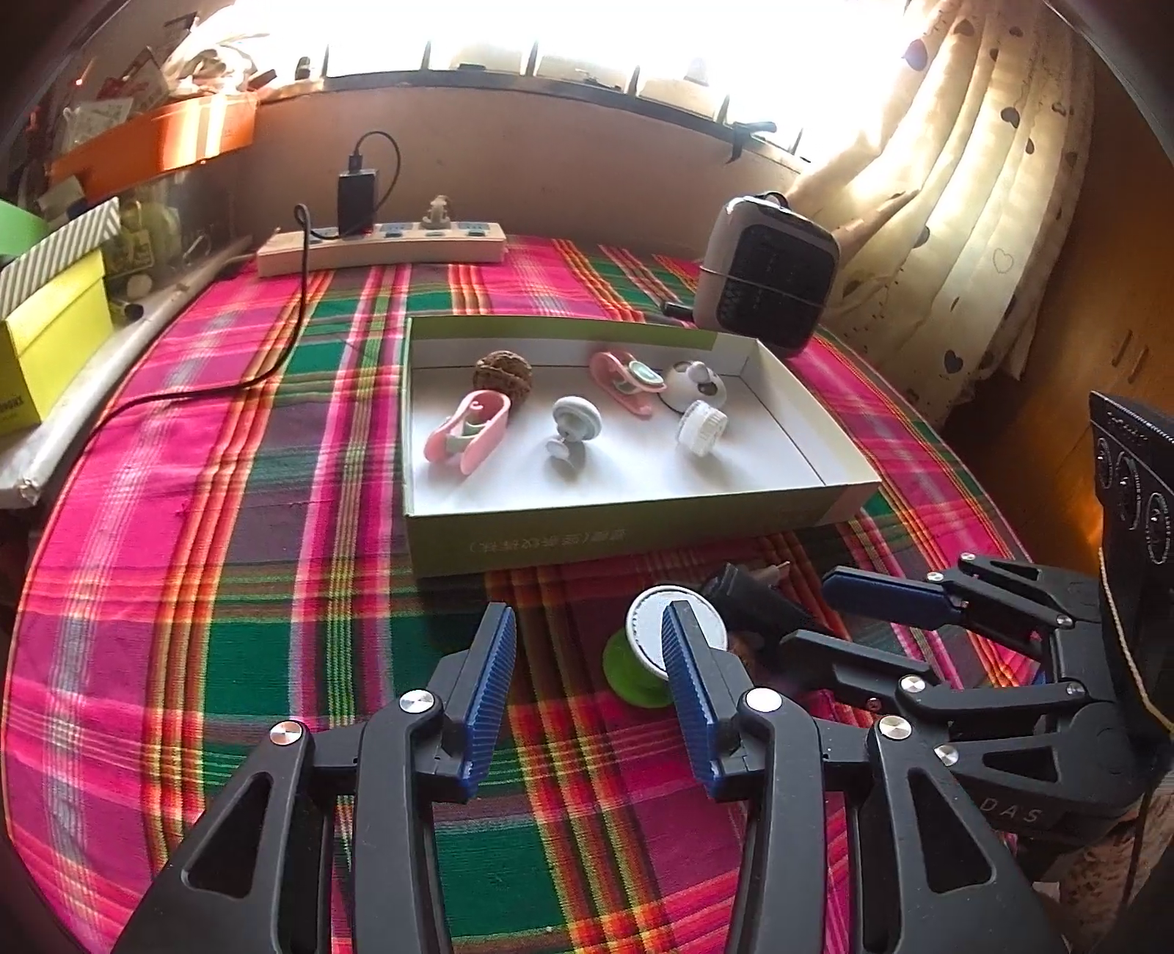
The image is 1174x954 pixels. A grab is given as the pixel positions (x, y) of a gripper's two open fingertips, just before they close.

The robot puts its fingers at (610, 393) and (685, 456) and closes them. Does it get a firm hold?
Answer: No

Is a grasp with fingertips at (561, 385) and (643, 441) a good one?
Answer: No

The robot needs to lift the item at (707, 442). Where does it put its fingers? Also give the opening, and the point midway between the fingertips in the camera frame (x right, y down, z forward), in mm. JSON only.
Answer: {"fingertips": [[658, 425], [729, 460]], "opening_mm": 44, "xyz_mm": [59, -31, 243]}

